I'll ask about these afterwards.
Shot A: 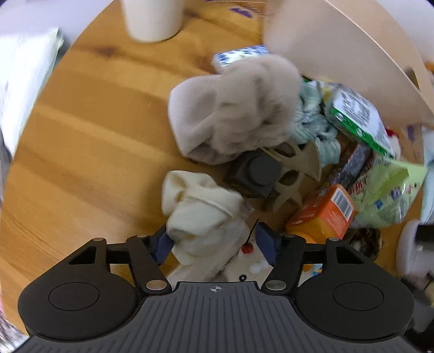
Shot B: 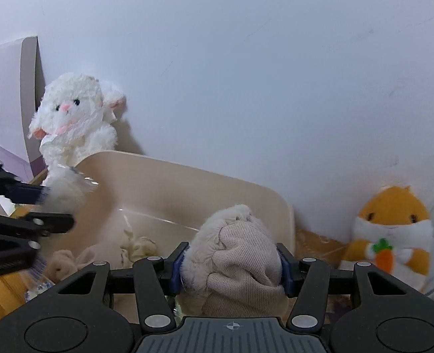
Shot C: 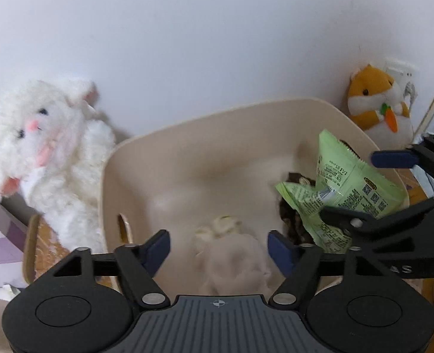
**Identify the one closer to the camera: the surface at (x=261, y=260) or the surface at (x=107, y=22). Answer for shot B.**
the surface at (x=261, y=260)

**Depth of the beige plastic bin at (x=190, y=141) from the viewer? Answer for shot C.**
24.0 cm

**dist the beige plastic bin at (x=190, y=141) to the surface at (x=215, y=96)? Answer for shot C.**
9.1 cm

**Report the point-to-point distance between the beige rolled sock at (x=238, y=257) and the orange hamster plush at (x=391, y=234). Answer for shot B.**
22.2 cm

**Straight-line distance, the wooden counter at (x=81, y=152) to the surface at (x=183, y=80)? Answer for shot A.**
12.3 cm

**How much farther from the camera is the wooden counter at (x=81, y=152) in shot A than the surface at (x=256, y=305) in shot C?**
10.2 cm

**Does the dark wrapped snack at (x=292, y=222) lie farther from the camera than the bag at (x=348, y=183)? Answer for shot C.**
yep

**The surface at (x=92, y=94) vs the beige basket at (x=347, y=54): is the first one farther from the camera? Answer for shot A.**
yep

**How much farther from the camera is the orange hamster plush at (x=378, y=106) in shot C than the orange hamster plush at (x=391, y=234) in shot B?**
5.5 cm

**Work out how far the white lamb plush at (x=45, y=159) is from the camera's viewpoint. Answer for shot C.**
16.3 cm

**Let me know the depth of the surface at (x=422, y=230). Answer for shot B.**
20.7 cm

